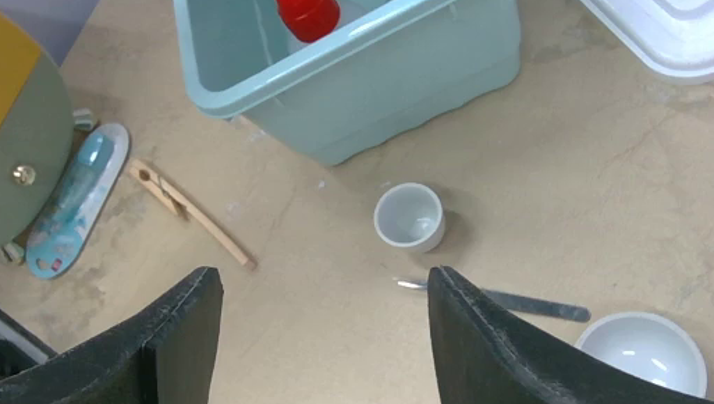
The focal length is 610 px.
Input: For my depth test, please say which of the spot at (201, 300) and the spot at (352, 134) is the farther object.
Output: I'd go with the spot at (352, 134).
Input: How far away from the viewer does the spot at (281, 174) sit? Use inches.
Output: It's 19.6 in away.
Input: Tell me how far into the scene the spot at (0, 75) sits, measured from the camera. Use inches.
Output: Around 20.2 in.
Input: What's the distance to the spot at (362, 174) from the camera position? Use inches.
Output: 18.4 in or so.
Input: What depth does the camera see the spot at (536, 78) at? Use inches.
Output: Estimated at 17.2 in.
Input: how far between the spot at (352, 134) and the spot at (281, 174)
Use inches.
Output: Estimated: 3.7 in.
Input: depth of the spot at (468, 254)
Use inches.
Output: About 16.1 in.
